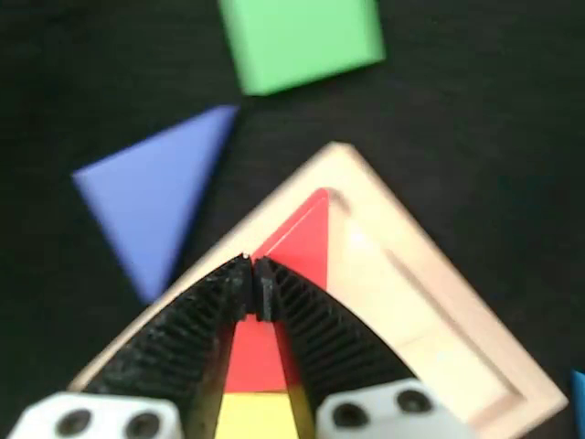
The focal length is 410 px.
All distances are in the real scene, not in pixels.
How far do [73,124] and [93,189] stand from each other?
0.77 inches

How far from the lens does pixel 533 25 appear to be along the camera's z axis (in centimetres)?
11.2

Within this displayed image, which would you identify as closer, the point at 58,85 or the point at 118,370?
the point at 118,370

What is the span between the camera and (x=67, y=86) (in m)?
0.117

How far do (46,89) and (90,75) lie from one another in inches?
0.54

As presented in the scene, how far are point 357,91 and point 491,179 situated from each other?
0.158ft

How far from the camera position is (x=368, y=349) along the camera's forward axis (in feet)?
0.302

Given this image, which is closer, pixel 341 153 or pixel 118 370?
pixel 118 370

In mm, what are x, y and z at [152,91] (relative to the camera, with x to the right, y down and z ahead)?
(-38, -34, 118)

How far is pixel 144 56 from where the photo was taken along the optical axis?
11.5cm

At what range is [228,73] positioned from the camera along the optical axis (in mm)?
116

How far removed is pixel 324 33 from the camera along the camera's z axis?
4.17 inches

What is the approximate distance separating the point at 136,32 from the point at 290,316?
0.282 feet

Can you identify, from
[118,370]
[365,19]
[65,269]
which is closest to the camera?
[118,370]

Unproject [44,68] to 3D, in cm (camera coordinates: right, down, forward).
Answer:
(-6.8, -4.0, 11.6)

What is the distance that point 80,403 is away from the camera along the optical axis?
0.244ft

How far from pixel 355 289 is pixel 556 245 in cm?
6.4

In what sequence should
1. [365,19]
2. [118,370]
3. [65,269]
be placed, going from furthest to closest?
[65,269]
[365,19]
[118,370]

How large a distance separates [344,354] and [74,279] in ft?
0.307

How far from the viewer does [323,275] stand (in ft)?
0.428

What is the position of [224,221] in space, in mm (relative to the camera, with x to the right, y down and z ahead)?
(-20, 3, 129)

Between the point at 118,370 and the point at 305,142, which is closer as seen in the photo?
the point at 118,370

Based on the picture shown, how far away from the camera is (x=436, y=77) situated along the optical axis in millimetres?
116
